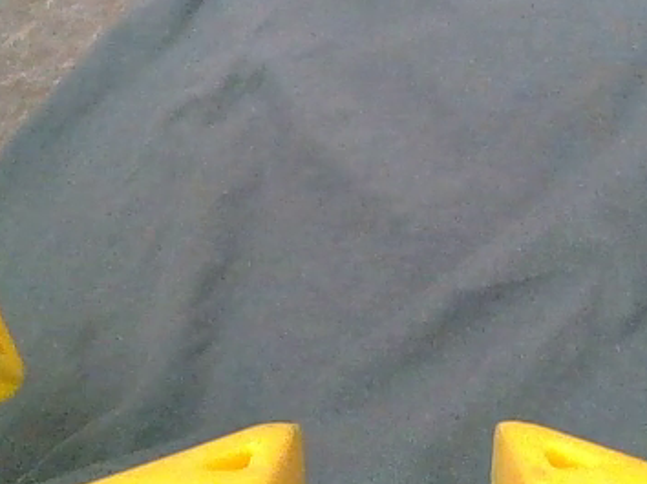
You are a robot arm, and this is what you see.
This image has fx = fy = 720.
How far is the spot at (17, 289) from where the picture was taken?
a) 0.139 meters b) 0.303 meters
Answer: b
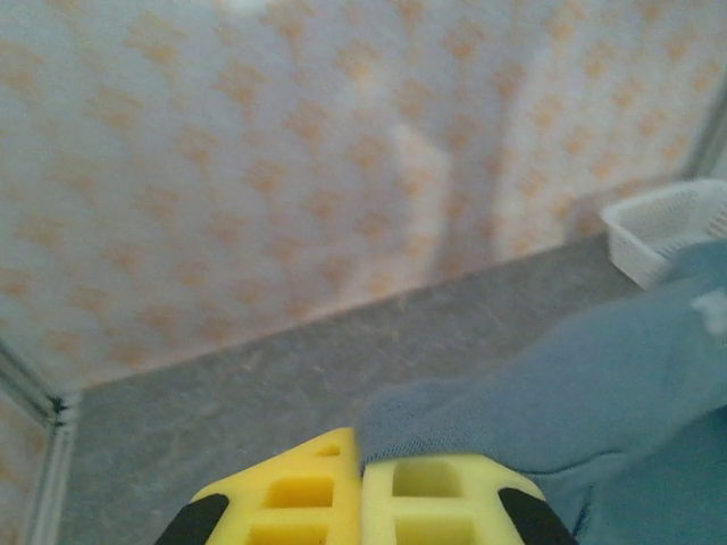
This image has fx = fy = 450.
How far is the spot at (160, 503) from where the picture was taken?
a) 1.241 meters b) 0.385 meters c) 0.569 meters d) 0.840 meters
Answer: c
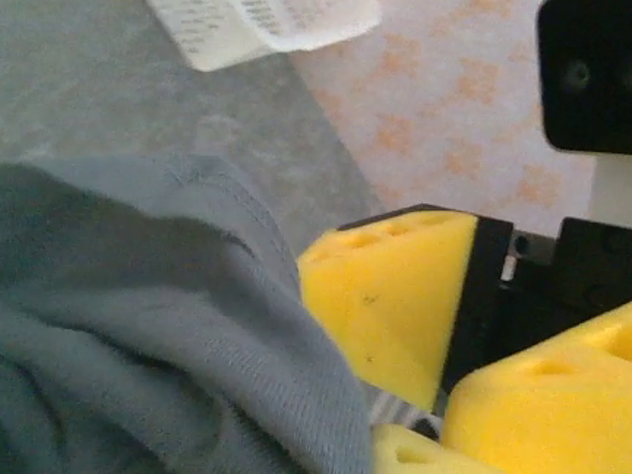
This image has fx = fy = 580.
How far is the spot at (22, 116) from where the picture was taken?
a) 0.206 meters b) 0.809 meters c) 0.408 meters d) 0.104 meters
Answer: c
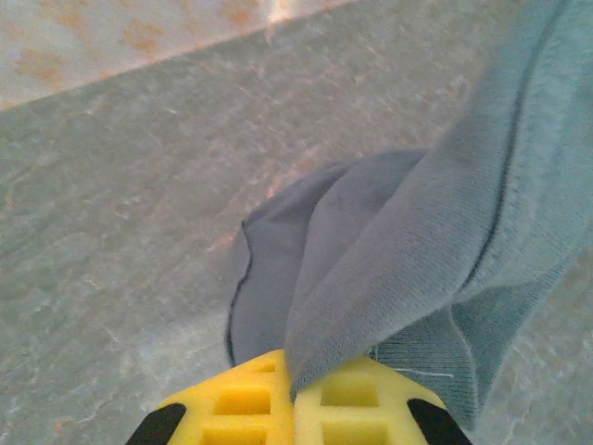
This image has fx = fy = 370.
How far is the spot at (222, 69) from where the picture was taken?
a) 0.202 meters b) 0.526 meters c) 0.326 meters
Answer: b
